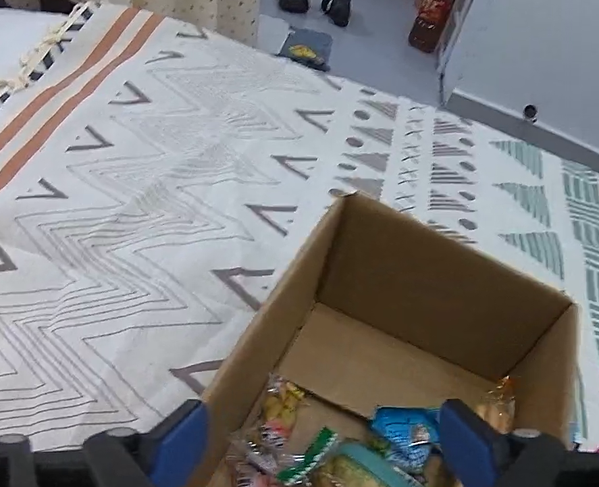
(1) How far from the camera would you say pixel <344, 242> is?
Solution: The camera is 311 millimeters from pixel <344, 242>.
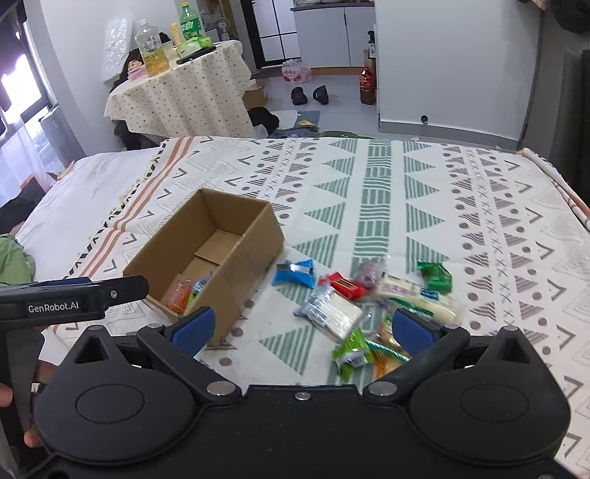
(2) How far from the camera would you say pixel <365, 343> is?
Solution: The camera is 295 millimeters from pixel <365, 343>.
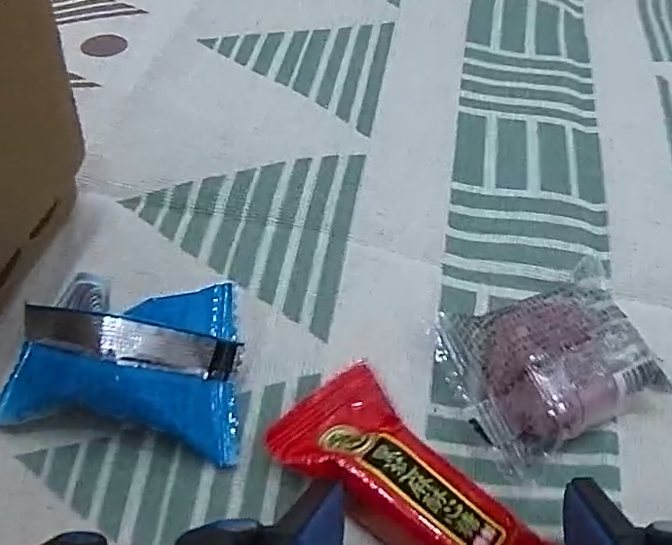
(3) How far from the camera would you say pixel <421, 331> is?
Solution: The camera is 205 millimeters from pixel <421, 331>.
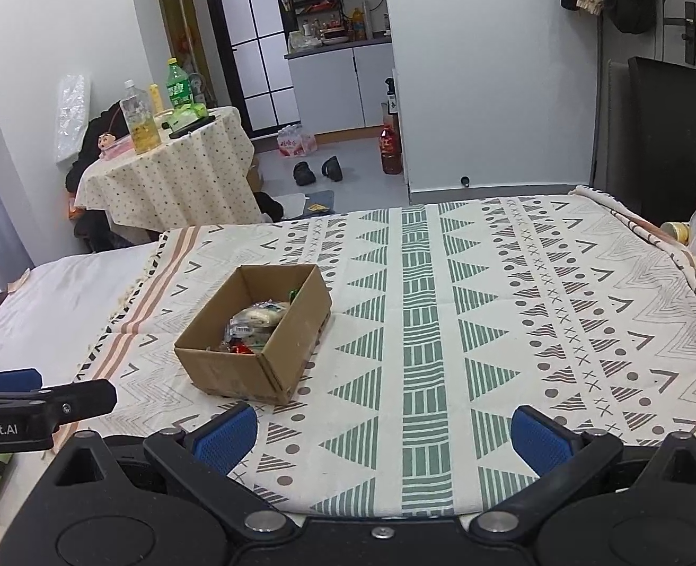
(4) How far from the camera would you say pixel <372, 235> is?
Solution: The camera is 855 millimeters from pixel <372, 235>.
